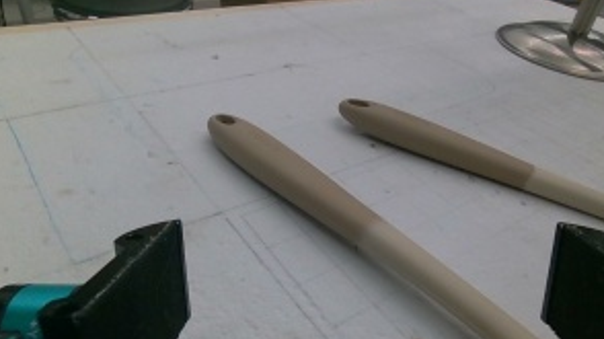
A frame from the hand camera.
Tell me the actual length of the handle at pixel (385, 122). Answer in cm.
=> 11.4
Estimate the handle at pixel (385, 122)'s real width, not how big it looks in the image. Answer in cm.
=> 1.9
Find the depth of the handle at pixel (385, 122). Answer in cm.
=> 25.8
